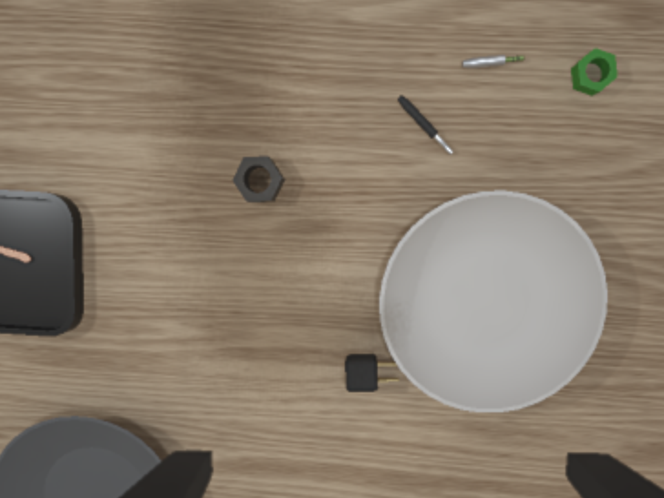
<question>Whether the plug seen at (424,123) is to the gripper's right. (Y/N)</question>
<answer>Y</answer>
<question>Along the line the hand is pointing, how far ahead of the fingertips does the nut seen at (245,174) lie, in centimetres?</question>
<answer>~29.9 centimetres</answer>
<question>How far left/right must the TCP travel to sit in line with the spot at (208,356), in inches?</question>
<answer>left by 4.7 inches</answer>
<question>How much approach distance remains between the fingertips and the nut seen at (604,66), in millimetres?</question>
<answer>~298 millimetres</answer>
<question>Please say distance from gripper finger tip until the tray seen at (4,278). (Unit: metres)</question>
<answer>~0.423 metres</answer>
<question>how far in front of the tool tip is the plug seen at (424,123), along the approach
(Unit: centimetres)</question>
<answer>~30.2 centimetres</answer>
